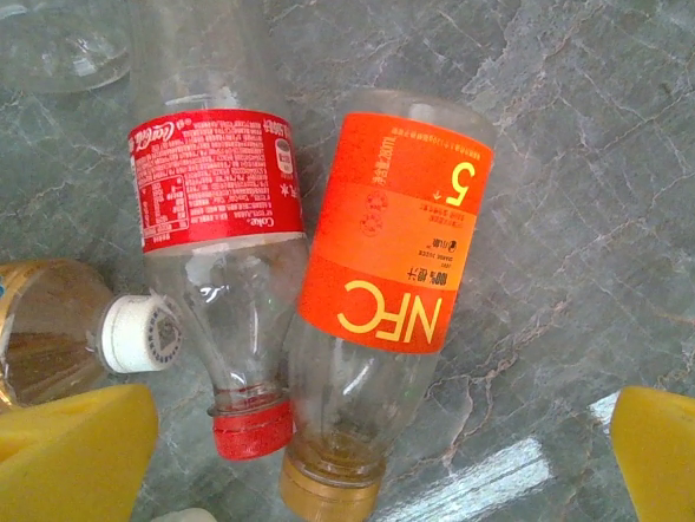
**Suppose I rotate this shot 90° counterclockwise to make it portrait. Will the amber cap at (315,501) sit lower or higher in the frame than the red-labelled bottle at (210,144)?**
higher

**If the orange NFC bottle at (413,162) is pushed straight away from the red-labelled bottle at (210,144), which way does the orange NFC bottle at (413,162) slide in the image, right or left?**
right

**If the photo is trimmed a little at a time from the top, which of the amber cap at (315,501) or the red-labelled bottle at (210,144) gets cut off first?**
the red-labelled bottle

